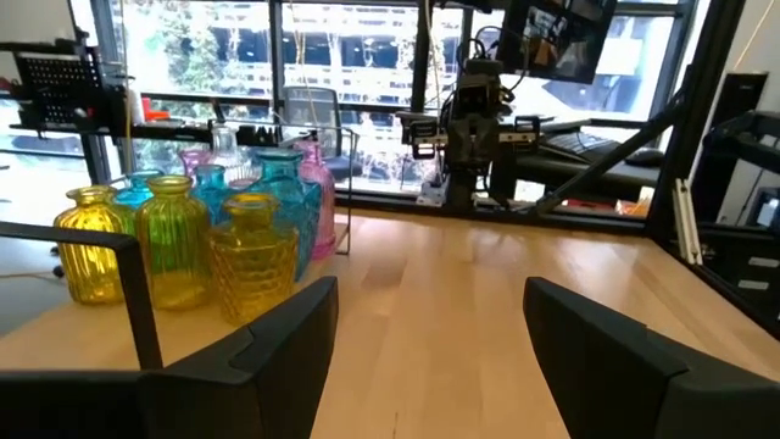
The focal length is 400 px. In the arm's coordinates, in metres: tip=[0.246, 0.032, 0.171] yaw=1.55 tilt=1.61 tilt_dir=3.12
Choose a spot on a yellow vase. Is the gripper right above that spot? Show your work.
Yellow vase: pixel (172, 217)
Where the gripper would land: below the picture
Offset right in the picture ≈ -0.187 m
Offset up in the picture ≈ 0.207 m
Picture right, in the arm's axes = (cos(yaw), sin(yaw)) = (cos(1.55), sin(1.55)) = (0.021, 1.000)
Picture up, in the arm's axes = (-sin(yaw), cos(yaw)) = (-1.000, 0.021)
Move = offset right × picture right + offset up × picture up = -0.187 × (0.021, 1.000) + 0.207 × (-1.000, 0.021) = (-0.211, -0.183) m
Target = tip + move = (0.246, 0.032) + (-0.211, -0.183) = (0.035, -0.151) m
Length of the move = √((-0.211)² + (-0.183)²) = 0.279 m
Lined up (within 0.02 m)? 0.279 ≥ 0.02, so no
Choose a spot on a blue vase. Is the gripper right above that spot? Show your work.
Blue vase: pixel (296, 193)
Where the gripper would land: below the picture
Offset right in the picture ≈ -0.099 m
Offset up in the picture ≈ 0.264 m
Picture right, in the arm's axes = (cos(yaw), sin(yaw)) = (cos(1.55), sin(1.55)) = (0.021, 1.000)
Picture up, in the arm's axes = (-sin(yaw), cos(yaw)) = (-1.000, 0.021)
Move = offset right × picture right + offset up × picture up = -0.099 × (0.021, 1.000) + 0.264 × (-1.000, 0.021) = (-0.266, -0.093) m
Target = tip + move = (0.246, 0.032) + (-0.266, -0.093) = (-0.020, -0.061) m
Length of the move = √((-0.266)² + (-0.093)²) = 0.282 m
Lined up (within 0.02 m)? 0.282 ≥ 0.02, so no
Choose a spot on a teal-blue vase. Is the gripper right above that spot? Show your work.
Teal-blue vase: pixel (212, 190)
Where the gripper would land: below the picture
Offset right in the picture ≈ -0.182 m
Offset up in the picture ≈ 0.271 m
Picture right, in the arm's axes = (cos(yaw), sin(yaw)) = (cos(1.55), sin(1.55)) = (0.021, 1.000)
Picture up, in the arm's axes = (-sin(yaw), cos(yaw)) = (-1.000, 0.021)
Move = offset right × picture right + offset up × picture up = -0.182 × (0.021, 1.000) + 0.271 × (-1.000, 0.021) = (-0.275, -0.176) m
Target = tip + move = (0.246, 0.032) + (-0.275, -0.176) = (-0.029, -0.144) m
Length of the move = √((-0.275)² + (-0.176)²) = 0.326 m
Lined up (within 0.02 m)? 0.326 ≥ 0.02, so no
